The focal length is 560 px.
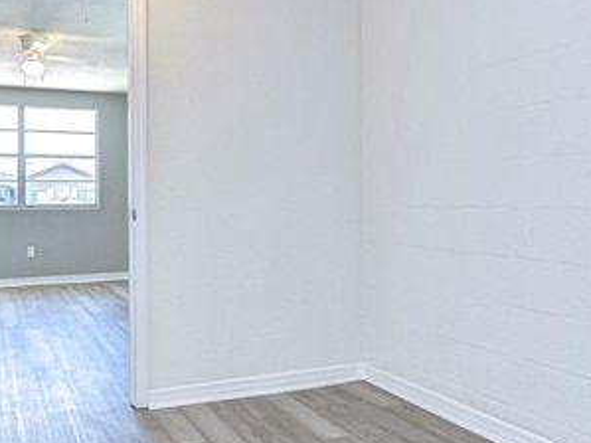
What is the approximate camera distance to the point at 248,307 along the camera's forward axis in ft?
9.91

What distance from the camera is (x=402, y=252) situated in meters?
3.10

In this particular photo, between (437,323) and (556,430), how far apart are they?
68cm

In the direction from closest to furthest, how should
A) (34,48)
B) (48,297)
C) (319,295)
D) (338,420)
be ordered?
(338,420)
(319,295)
(34,48)
(48,297)

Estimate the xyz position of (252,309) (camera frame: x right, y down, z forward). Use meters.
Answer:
(-0.25, 0.47, 3.03)

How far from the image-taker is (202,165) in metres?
2.87

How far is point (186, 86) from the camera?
2.80 m

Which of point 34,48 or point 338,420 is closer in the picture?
point 338,420

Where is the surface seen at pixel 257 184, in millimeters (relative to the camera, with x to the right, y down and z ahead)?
(-222, -202, 3030)

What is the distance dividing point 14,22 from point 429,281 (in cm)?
346

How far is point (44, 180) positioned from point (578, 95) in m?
5.82

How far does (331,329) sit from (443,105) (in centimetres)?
135

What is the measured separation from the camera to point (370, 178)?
3283mm

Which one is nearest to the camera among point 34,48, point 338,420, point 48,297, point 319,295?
point 338,420

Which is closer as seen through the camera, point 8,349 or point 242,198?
point 242,198

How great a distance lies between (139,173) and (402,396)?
1.77 meters

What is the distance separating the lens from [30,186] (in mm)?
6294

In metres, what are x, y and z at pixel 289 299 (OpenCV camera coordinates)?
(-0.06, 0.42, 3.14)

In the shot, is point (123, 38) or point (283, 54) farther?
point (123, 38)

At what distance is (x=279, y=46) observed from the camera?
3.05 m

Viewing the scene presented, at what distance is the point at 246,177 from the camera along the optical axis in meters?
3.00

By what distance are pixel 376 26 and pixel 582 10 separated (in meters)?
1.18

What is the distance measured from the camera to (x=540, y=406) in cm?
241
